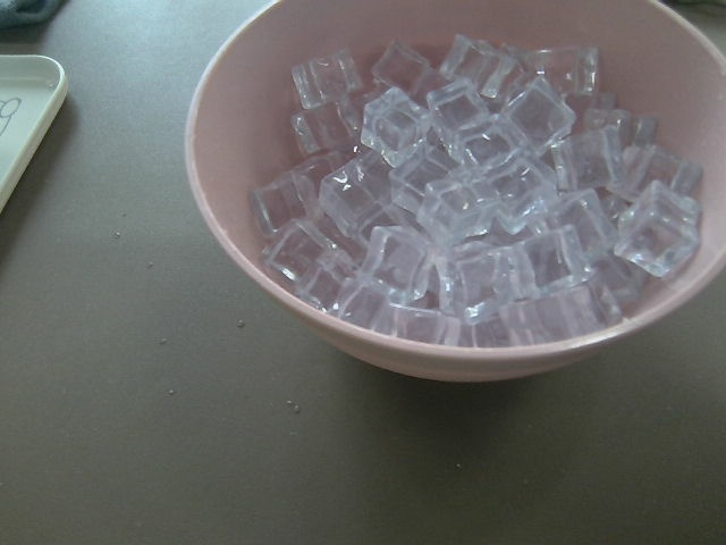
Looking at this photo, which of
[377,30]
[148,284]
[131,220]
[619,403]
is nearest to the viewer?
[619,403]

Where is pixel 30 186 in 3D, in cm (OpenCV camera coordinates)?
(-20.0, -5.3, 31.5)

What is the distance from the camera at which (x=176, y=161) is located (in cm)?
31.8

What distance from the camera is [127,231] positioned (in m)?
0.29

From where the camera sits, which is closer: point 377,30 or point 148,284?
point 377,30

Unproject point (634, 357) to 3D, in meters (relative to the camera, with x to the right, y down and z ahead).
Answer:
(0.124, 0.037, 0.240)

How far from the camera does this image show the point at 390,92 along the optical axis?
0.24 metres

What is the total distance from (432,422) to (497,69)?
0.16m

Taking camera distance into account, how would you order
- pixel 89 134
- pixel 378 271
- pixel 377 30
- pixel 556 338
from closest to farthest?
pixel 556 338, pixel 378 271, pixel 377 30, pixel 89 134

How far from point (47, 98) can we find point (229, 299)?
20.9cm

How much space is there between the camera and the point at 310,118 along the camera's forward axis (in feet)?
0.81

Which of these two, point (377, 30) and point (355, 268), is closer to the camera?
point (355, 268)

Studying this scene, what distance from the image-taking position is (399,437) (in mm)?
229

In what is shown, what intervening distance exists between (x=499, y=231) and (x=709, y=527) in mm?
141

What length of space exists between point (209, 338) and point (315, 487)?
88mm

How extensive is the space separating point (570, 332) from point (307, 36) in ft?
0.55

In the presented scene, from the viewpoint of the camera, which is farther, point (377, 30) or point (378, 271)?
point (377, 30)

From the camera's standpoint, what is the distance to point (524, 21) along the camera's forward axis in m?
0.25

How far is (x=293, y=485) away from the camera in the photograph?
0.728ft

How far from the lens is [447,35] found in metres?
0.26

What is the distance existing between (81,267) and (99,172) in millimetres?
67

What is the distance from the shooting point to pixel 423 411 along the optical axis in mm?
234

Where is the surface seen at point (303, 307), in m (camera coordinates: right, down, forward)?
(-0.017, 0.009, 0.153)
